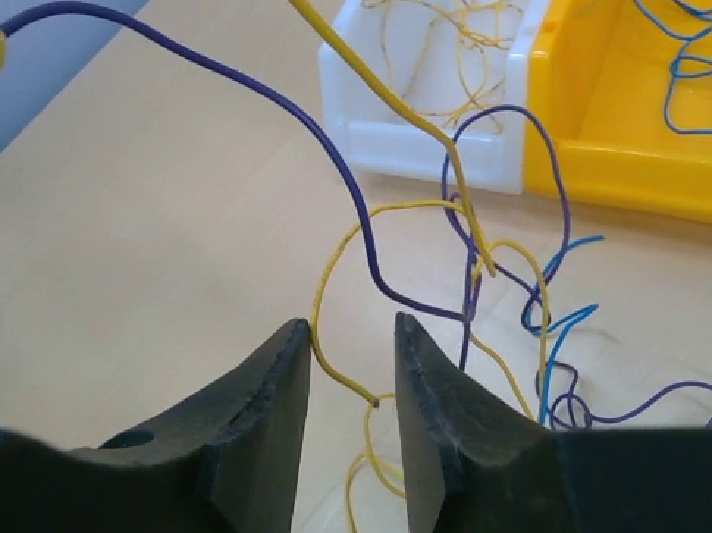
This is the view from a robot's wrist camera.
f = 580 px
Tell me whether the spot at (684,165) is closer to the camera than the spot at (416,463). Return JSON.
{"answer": false}
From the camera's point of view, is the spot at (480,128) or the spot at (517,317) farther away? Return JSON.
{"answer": "spot at (480,128)"}
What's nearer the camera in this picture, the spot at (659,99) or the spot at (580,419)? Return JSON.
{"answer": "spot at (580,419)"}
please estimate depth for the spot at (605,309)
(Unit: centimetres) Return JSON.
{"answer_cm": 27.4}
